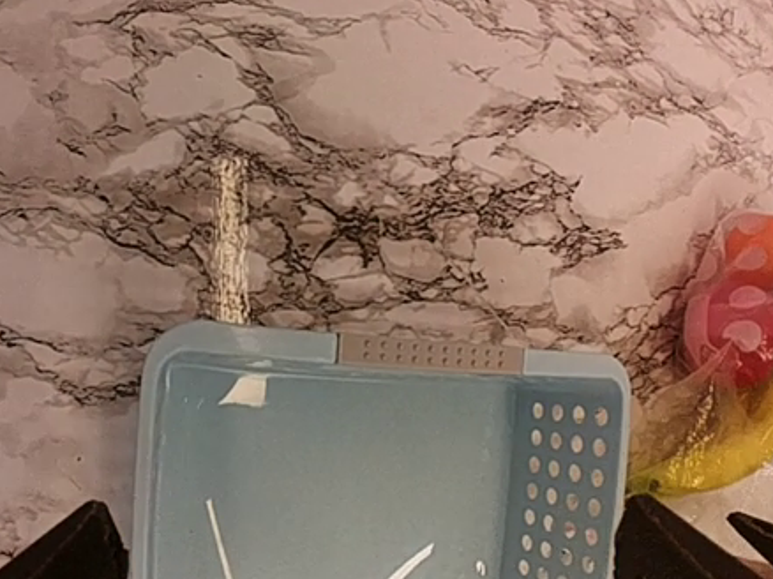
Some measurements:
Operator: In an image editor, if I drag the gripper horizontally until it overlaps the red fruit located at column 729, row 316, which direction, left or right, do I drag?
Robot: Right
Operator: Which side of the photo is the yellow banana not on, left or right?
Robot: Left
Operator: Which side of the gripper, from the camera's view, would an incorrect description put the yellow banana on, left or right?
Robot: Left
